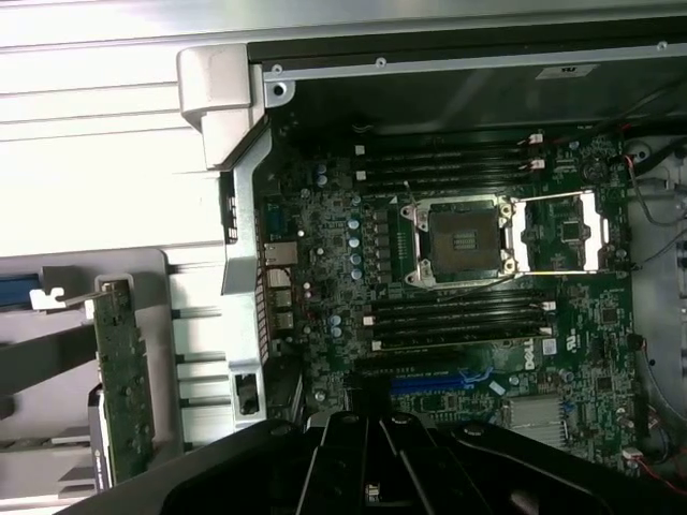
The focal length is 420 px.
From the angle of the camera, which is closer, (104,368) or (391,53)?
(391,53)

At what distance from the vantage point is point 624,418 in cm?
36.0

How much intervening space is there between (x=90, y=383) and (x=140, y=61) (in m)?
0.28

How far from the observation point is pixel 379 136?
34.6 cm

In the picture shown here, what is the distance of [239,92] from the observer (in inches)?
7.89

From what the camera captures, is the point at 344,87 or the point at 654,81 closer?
the point at 344,87

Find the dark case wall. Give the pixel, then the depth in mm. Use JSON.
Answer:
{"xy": [429, 93], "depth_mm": 252}

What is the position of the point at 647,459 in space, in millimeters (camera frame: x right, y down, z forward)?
(265, 171, 362)

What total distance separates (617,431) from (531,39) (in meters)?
0.34

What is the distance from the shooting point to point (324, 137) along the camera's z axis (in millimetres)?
343

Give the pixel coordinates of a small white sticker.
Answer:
(566,72)

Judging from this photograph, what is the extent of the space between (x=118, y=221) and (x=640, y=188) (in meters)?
0.46

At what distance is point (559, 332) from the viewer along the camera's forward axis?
1.176 ft

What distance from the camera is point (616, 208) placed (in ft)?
1.17

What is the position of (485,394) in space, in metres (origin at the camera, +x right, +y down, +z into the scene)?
(0.122, 0.112, 0.359)

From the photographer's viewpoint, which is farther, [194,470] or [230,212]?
[230,212]

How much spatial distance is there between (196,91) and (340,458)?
0.599 feet

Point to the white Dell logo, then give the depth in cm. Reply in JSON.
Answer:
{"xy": [529, 358], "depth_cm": 35.9}

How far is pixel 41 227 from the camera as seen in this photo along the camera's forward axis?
368 millimetres

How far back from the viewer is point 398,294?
13.98 inches

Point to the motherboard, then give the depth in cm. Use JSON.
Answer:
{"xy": [321, 215], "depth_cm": 35.2}
